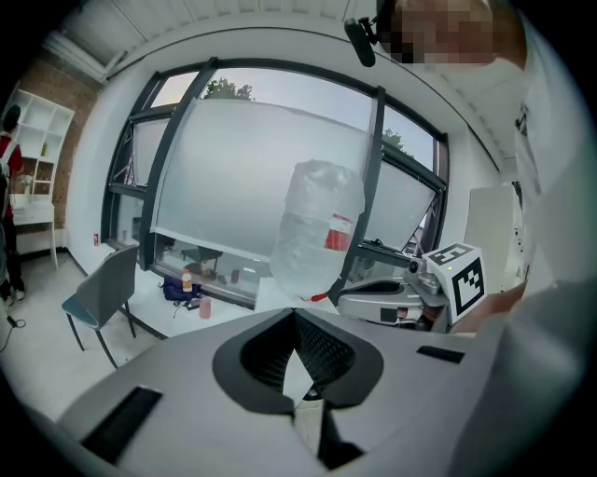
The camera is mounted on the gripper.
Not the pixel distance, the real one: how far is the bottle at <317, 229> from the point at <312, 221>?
2.7 cm
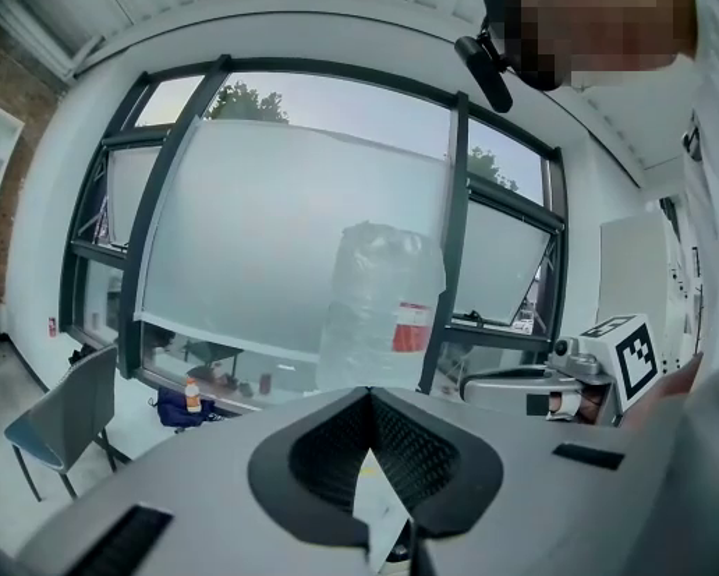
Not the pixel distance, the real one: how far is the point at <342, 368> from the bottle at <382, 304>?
16.7 cm
